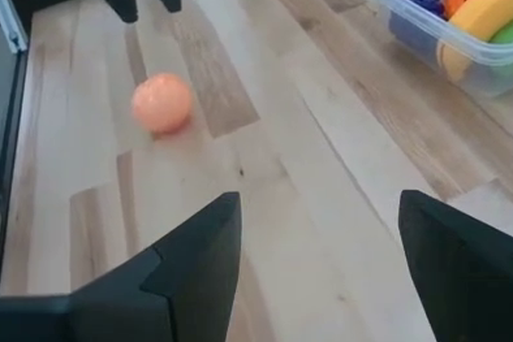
[request] Give me the side offset to the banana seen at column 504, row 7, measured from the fingertips. [mm] Answer in a sentence.
[reply] In the left-right direction, the banana seen at column 504, row 7 is displaced from the claw by 161 millimeters right.
[request] How far back from the lens is the banana seen at column 504, row 7 (mm)? Answer in a sentence.
[reply] The z-distance from the camera to the banana seen at column 504, row 7 is 324 millimeters.
[request] In the gripper's camera frame: up or down to point at the banana seen at column 504, row 7? Answer in a sentence.
[reply] Going by the hand-eye camera, the hand must shift toward the banana seen at column 504, row 7 up.
